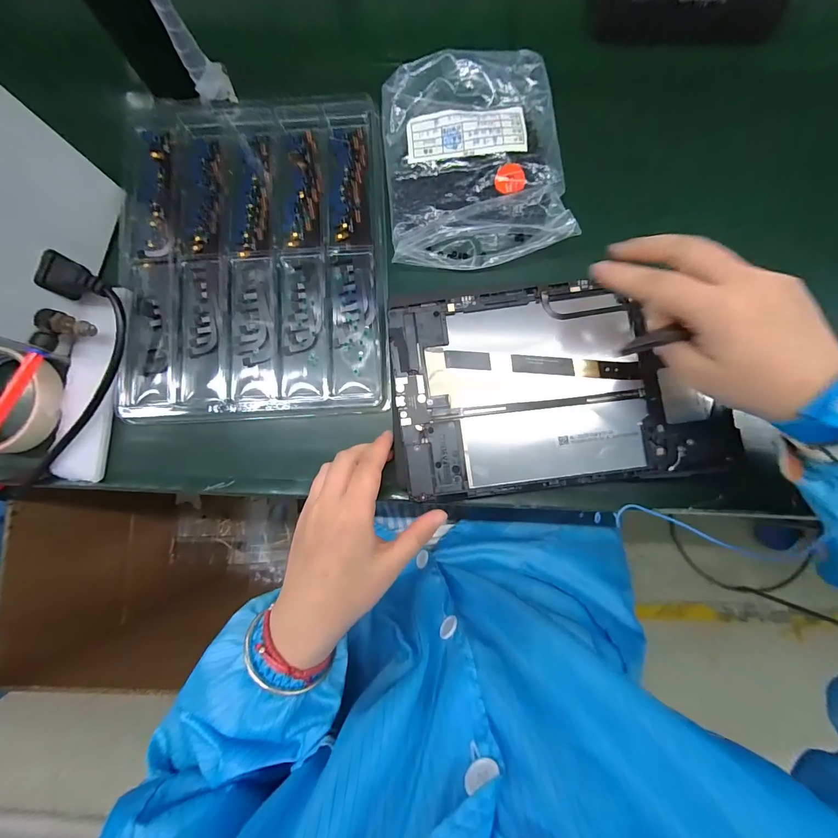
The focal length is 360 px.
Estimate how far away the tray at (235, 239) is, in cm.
30.5
